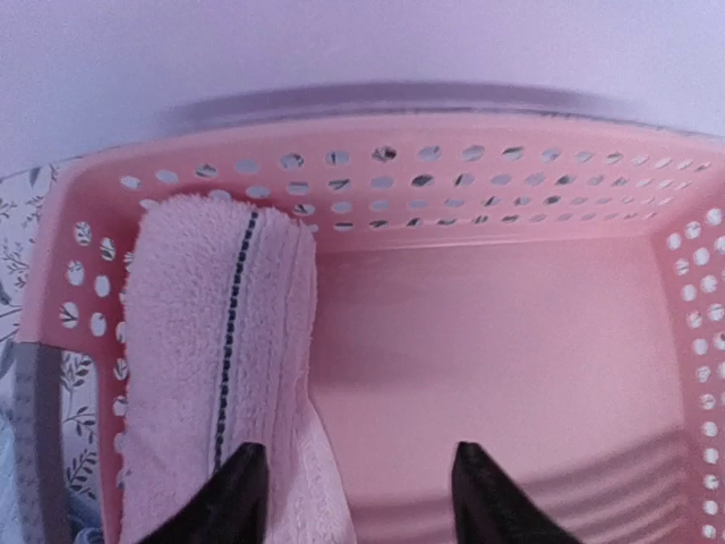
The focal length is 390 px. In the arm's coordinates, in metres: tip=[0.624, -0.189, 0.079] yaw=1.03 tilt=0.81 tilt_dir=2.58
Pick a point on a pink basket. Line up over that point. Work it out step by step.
Pink basket: pixel (562, 348)
Spot straight below the gripper: (357, 441)
Offset right in the picture ≈ 0.100 m
Offset up in the picture ≈ 0.037 m
Picture right, in the arm's axes = (cos(yaw), sin(yaw)) = (cos(1.03), sin(1.03)) = (0.515, 0.857)
Picture up, in the arm's axes = (-sin(yaw), cos(yaw)) = (-0.857, 0.515)
Move = offset right × picture right + offset up × picture up = 0.100 × (0.515, 0.857) + 0.037 × (-0.857, 0.515) = (0.020, 0.105) m
New position = tip + move = (0.624, -0.189) + (0.020, 0.105) = (0.644, -0.084) m
Distance to move = √(0.020² + 0.105²) = 0.107 m
Lined up before the move (within 0.02 m)? 0.107 ≥ 0.02, so no
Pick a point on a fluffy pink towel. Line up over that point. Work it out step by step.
Fluffy pink towel: pixel (222, 295)
Spot straight below the gripper: (357, 441)
Offset right in the picture ≈ -0.041 m
Offset up in the picture ≈ 0.047 m
Picture right, in the arm's axes = (cos(yaw), sin(yaw)) = (cos(1.03), sin(1.03)) = (0.515, 0.857)
Picture up, in the arm's axes = (-sin(yaw), cos(yaw)) = (-0.857, 0.515)
Move = offset right × picture right + offset up × picture up = -0.041 × (0.515, 0.857) + 0.047 × (-0.857, 0.515) = (-0.061, -0.011) m
New position = tip + move = (0.624, -0.189) + (-0.061, -0.011) = (0.563, -0.200) m
Distance to move = √((-0.061)² + (-0.011)²) = 0.062 m
Lined up before the move (within 0.02 m)? 0.062 ≥ 0.02, so no
